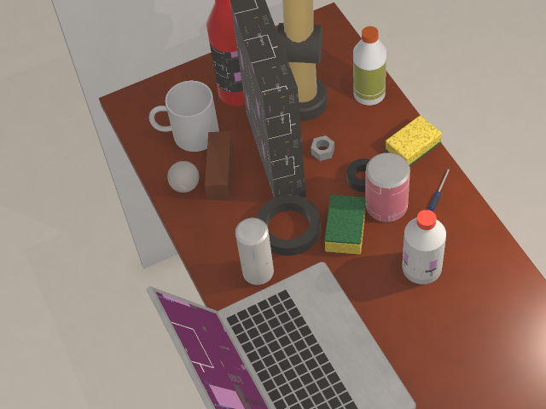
Operator: Report the depth value at the spot at pixel <500, 215>.
[A] 2.77 m
[B] 1.54 m
[C] 4.98 m
Robot: [A] 2.77 m
Operator: What distance separates the ball at pixel <182, 176> from the camera?
[A] 5.42 m
[B] 3.14 m
[C] 1.05 m
[D] 1.82 m
Robot: [D] 1.82 m
Operator: What's the distance to the mug at pixel <188, 104> from the camera position?
[A] 6.05 m
[B] 3.41 m
[C] 1.09 m
[D] 1.93 m
Robot: [D] 1.93 m
Operator: Find the depth of the spot at pixel <354, 397>.
[A] 1.60 m
[B] 1.12 m
[C] 0.78 m
Robot: [A] 1.60 m
